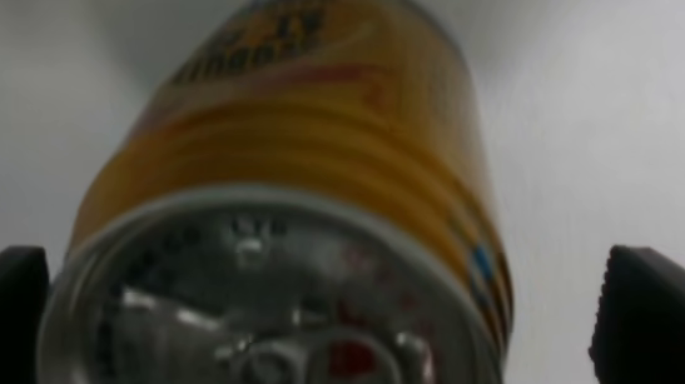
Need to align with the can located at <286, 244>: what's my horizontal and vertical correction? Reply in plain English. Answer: Relative to where the gripper currently aims, the can located at <286, 244> lies 0.6 cm left and 2.7 cm up.
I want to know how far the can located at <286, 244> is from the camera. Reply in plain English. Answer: The can located at <286, 244> has a depth from the camera of 8.6 cm.
